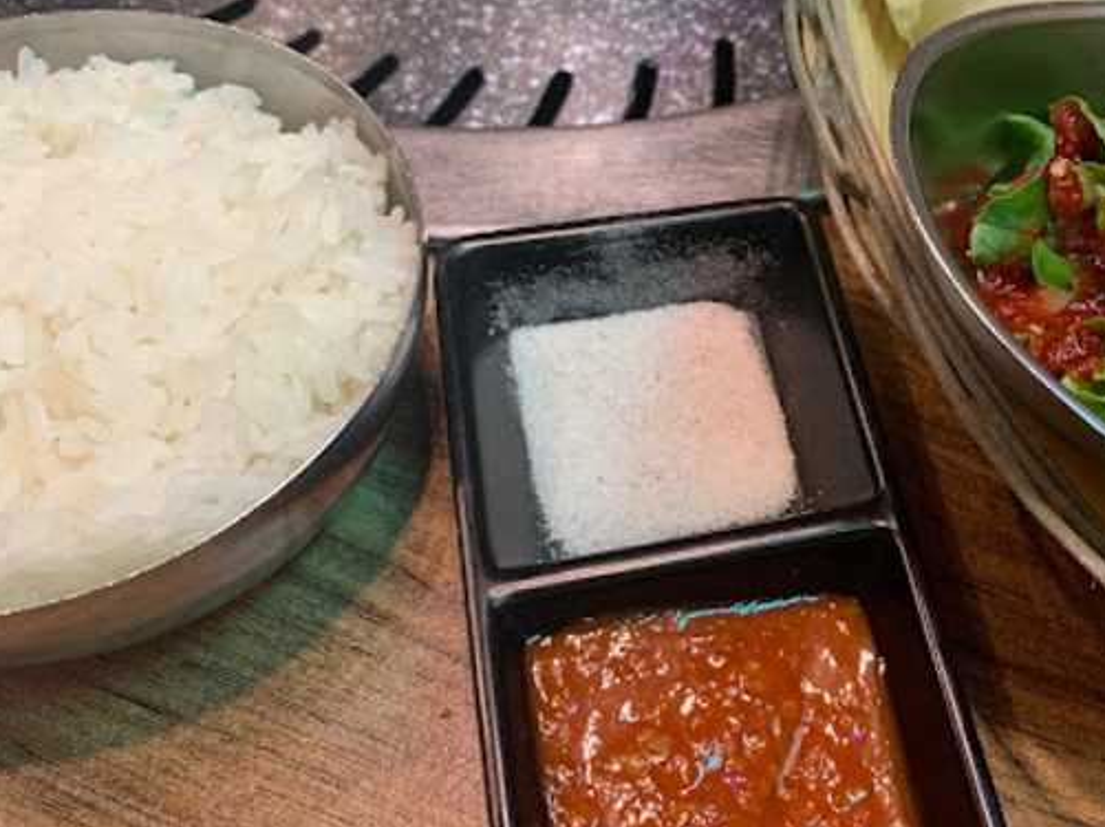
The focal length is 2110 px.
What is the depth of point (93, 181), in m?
0.37
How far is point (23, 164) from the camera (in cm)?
36.7
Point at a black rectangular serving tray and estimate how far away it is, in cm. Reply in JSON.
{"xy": [636, 281], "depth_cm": 39.2}
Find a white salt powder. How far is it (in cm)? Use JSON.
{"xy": [651, 426], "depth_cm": 37.4}
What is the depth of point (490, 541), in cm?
34.8
